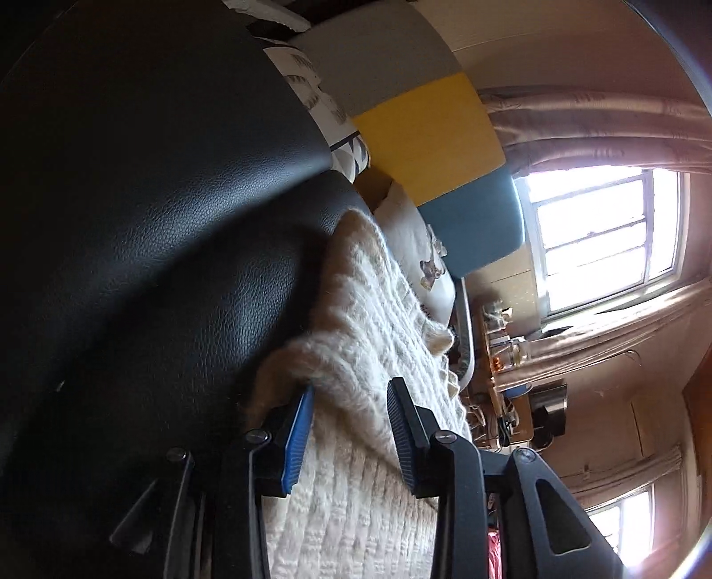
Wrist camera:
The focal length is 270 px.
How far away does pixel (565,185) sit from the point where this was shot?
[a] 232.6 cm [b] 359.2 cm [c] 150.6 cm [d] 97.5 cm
[d]
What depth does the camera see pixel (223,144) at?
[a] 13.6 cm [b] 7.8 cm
[a]
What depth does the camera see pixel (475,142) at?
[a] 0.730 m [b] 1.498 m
[a]
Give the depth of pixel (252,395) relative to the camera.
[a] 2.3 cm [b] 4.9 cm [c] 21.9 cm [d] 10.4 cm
[d]
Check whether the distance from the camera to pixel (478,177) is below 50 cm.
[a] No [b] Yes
[a]
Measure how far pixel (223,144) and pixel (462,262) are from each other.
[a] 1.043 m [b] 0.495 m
[a]
